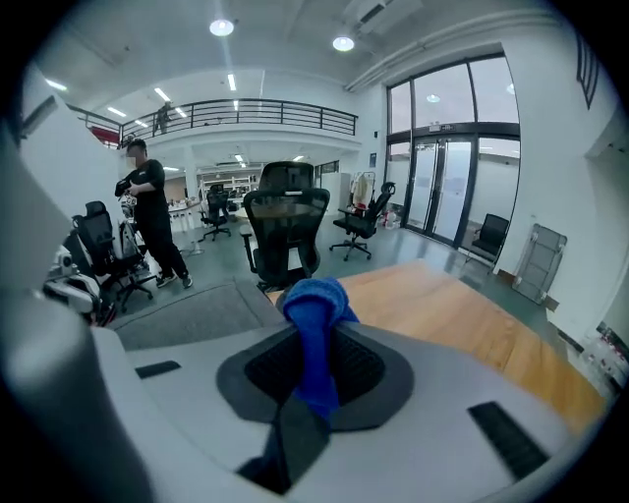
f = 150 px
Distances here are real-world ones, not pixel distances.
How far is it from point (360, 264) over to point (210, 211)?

310 cm

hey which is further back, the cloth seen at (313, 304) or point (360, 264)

point (360, 264)

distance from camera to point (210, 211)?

273 cm

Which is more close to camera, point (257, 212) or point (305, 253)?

point (257, 212)

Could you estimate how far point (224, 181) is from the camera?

452 cm

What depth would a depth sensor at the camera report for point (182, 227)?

327 cm

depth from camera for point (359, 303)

36 cm

